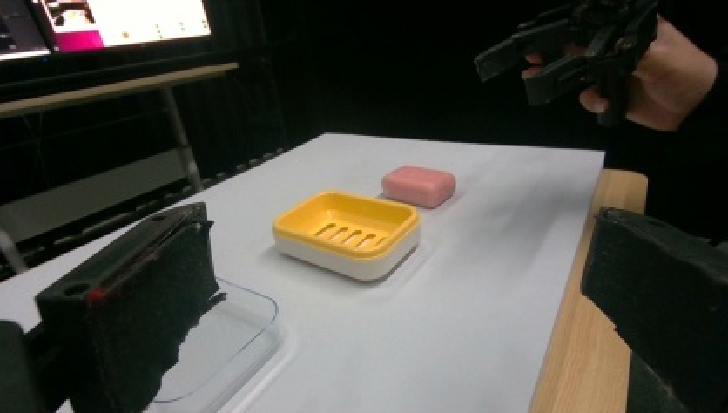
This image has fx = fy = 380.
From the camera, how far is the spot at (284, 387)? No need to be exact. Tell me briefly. The depth of the spot at (284, 387) is 237 mm.
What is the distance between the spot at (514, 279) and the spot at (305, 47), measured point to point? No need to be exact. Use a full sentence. distance from the spot at (514, 279) to the spot at (305, 47) is roughly 1191 mm
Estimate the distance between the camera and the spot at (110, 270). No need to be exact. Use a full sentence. Seen from the camera, the spot at (110, 270) lies at a depth of 63 mm.
